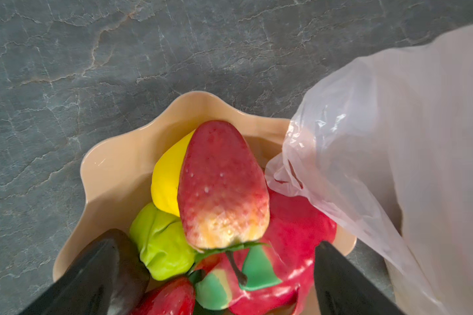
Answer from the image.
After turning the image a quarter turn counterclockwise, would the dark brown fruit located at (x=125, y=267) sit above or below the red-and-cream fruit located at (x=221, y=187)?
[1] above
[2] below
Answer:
[2] below
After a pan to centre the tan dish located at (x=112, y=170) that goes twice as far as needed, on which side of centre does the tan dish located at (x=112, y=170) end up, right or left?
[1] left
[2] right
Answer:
[2] right
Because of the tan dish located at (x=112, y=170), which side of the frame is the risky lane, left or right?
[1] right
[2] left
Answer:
[2] left
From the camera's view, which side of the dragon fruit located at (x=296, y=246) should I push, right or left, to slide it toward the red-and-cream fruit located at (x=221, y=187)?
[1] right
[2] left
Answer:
[1] right
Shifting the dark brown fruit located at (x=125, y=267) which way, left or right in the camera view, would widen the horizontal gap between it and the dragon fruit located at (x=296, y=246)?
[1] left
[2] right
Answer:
[1] left
